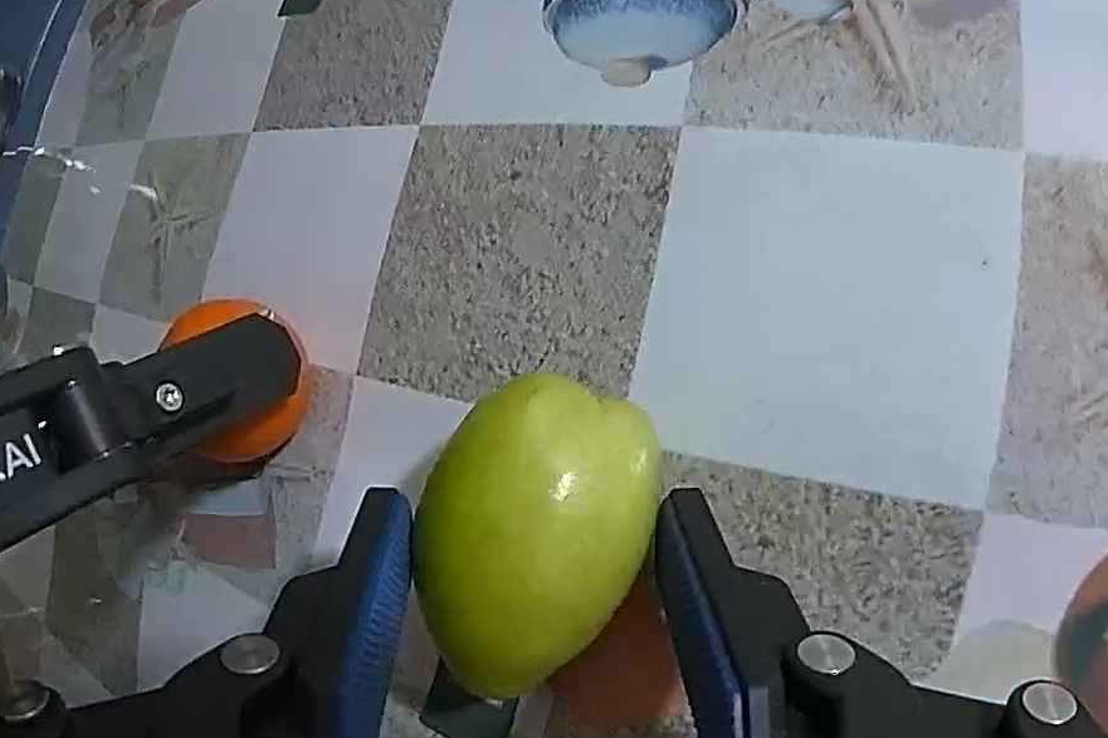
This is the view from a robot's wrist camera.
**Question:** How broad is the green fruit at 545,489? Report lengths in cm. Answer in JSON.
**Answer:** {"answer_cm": 3.4}

